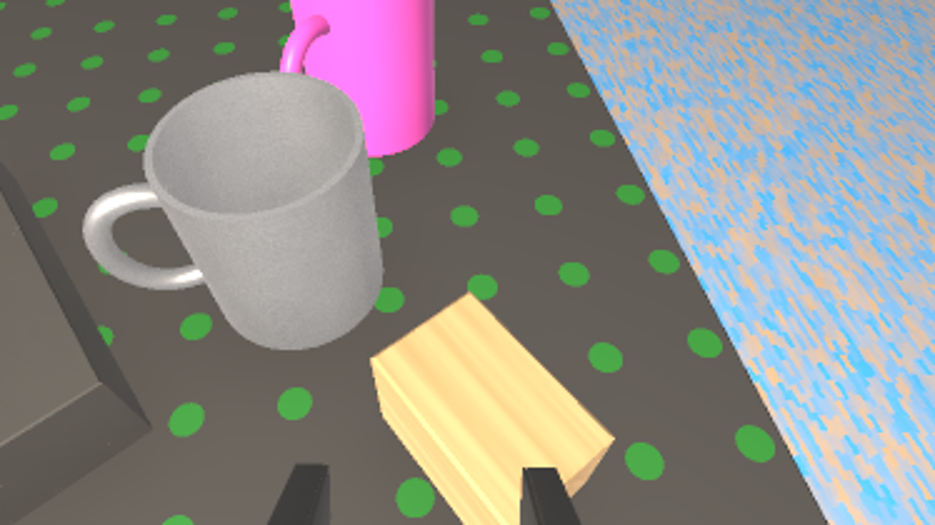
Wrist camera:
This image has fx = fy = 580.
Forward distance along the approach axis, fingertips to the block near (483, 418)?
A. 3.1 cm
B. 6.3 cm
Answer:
B
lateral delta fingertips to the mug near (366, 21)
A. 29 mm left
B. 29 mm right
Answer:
A
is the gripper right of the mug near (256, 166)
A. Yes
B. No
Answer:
A
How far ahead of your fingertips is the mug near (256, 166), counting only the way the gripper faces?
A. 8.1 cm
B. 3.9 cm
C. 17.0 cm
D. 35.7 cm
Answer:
C
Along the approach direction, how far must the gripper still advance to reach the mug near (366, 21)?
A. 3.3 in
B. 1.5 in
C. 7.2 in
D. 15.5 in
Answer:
C
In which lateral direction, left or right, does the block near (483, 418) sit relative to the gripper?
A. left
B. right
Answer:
B
